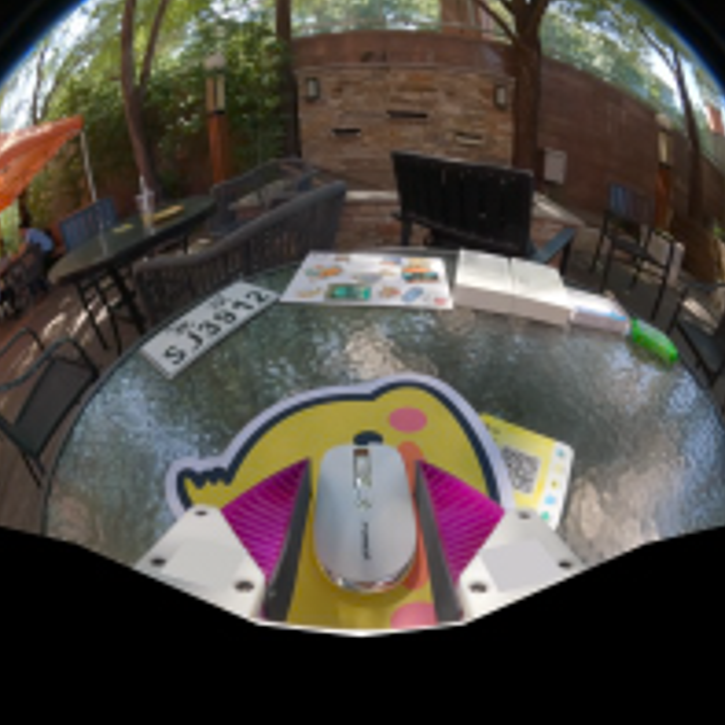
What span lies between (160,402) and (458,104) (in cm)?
409.3

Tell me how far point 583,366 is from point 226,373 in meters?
0.364

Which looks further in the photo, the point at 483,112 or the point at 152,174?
the point at 152,174

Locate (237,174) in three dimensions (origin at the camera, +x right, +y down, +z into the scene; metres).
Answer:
(-1.393, -2.060, 2.928)

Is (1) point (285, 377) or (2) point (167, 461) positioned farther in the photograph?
(1) point (285, 377)

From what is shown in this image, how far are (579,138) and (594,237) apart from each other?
183.2 cm

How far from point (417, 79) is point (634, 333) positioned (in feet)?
12.818

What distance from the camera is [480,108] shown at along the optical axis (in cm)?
267.6

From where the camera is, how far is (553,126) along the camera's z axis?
2725 mm

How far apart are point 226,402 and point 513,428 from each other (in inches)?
9.37

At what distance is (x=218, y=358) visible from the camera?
0.993ft

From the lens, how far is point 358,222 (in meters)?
2.121

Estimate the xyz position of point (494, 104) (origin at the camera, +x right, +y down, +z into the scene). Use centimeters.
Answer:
(158.4, -300.6, 260.5)

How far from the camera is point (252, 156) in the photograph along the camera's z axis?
2.828 meters

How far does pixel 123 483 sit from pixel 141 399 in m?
0.096

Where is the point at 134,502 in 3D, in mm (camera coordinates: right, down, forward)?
(-170, 108, 177)

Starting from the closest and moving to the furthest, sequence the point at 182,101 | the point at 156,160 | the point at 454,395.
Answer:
1. the point at 454,395
2. the point at 182,101
3. the point at 156,160

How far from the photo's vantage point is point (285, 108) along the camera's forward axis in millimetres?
2730

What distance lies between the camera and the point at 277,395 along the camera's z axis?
26.5cm

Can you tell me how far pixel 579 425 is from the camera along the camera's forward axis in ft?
0.749

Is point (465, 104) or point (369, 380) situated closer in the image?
point (369, 380)

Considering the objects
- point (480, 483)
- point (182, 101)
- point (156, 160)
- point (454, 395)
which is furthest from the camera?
point (156, 160)

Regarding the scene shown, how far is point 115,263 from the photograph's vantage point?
69.3 cm
